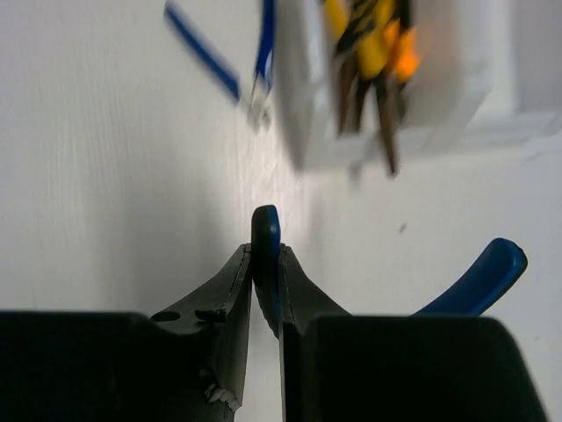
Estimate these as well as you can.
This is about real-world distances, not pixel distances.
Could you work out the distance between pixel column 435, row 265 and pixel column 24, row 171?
Somewhere around 373 mm.
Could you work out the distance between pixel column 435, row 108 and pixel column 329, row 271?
Somewhere around 164 mm.
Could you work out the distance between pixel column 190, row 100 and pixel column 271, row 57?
Somewhere around 79 mm.
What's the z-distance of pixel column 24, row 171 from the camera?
Pixel column 24, row 171 sits about 269 mm away.
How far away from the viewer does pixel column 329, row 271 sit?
I'd estimate 320 mm.
